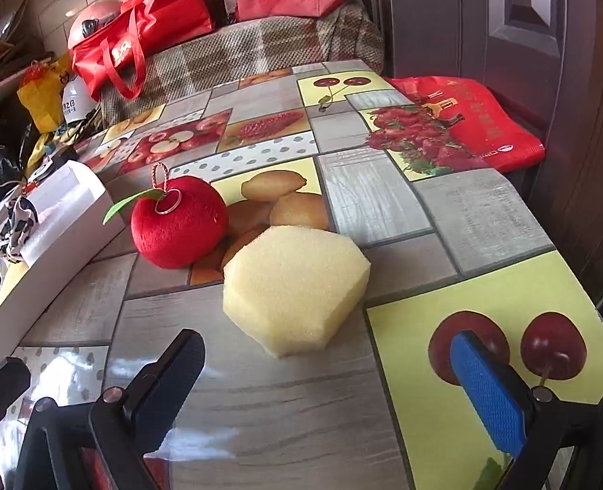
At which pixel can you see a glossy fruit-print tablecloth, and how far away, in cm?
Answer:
(253, 423), 11.1cm
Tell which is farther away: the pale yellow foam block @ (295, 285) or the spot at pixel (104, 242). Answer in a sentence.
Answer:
As for the pale yellow foam block @ (295, 285) and the spot at pixel (104, 242), the farther away is the spot at pixel (104, 242).
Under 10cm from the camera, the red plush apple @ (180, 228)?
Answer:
Nope
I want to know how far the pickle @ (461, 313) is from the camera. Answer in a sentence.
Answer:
No pickle in view, so I can't say.
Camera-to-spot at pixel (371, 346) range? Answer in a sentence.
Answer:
Measured from the camera, the spot at pixel (371, 346) is 12.8cm away.
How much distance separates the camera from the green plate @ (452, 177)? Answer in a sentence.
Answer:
The camera can't see the green plate from here.
